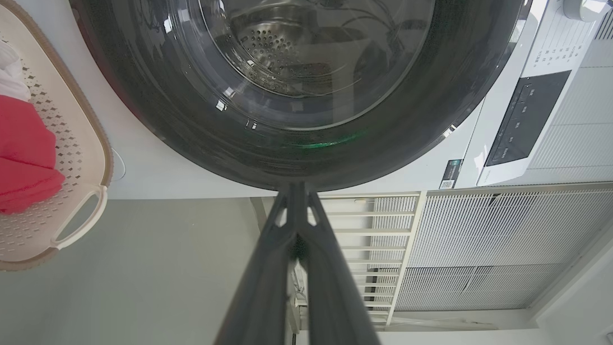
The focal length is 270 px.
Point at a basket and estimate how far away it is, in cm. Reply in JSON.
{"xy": [89, 134], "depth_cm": 41.7}
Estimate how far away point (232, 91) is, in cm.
40.3
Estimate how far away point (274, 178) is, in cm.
42.2
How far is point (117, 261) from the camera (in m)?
0.617
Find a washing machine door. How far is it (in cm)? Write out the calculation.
Location: (162, 90)
Edges: (101, 70), (500, 70)
Apparent size = 500 - 101 = 399 px
Actual size ≈ 47.7 cm
Depth = focal length × actual size / apparent size = 270 × 47.7 / 399 = 32.3 cm
